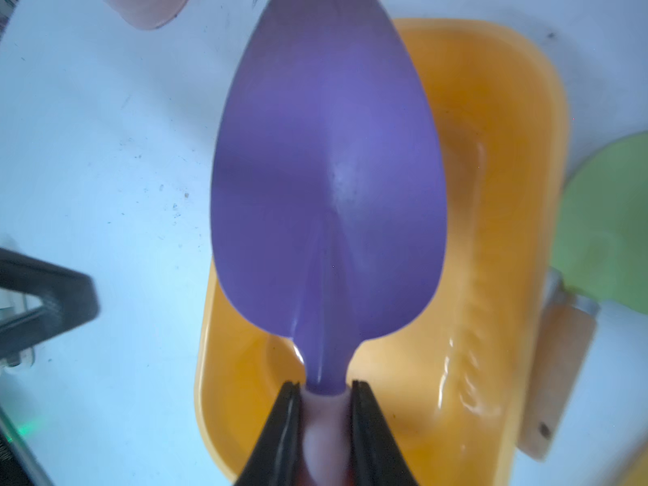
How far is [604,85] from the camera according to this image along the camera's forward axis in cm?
17.0

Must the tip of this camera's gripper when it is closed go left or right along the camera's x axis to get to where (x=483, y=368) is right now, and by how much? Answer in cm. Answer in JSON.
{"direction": "right", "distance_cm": 9.6}

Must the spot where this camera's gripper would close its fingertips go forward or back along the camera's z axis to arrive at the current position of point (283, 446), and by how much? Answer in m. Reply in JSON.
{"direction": "back", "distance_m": 0.027}

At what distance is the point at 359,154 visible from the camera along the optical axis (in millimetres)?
82

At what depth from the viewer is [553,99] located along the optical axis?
0.382 feet

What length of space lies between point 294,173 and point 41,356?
0.362 metres

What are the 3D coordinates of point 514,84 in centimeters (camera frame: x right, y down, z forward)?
(9.1, -7.1, 13.2)

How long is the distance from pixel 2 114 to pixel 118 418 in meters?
0.323

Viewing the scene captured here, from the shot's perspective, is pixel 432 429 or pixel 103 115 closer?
pixel 432 429

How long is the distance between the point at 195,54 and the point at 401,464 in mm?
290

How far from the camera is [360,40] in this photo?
0.079 metres

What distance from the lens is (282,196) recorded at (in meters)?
0.081

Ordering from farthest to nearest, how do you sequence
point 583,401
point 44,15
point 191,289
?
point 44,15
point 191,289
point 583,401

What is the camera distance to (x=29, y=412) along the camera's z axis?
0.898 feet

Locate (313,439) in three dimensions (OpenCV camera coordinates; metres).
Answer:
(-0.003, 0.049, 0.073)

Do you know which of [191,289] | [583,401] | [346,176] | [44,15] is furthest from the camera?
[44,15]

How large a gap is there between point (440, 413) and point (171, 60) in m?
0.339

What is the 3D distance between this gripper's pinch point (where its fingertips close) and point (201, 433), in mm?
103

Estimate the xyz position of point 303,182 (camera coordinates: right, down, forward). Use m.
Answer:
(-0.006, -0.017, 0.081)

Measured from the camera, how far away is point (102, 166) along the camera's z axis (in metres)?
0.253

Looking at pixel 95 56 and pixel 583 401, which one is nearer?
pixel 583 401

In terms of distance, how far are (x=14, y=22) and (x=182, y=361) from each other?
0.378m

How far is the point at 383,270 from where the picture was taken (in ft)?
0.276

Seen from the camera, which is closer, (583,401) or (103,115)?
(583,401)

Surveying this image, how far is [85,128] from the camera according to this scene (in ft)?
0.844

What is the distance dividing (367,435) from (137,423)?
0.276m

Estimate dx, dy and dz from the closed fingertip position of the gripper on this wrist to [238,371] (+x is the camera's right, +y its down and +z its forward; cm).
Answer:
(-5.7, 3.2, 9.1)
